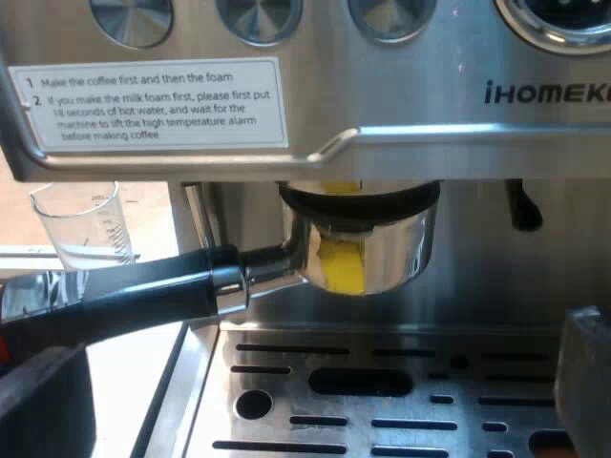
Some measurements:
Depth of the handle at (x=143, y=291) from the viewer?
20.5 centimetres.
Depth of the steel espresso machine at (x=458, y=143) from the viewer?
15.2 centimetres.
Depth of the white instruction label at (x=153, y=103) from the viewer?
15.2 centimetres.
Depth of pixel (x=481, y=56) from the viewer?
13.9 centimetres.
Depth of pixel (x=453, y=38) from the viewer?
13.7 centimetres.
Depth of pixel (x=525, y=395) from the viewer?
30.4 centimetres.
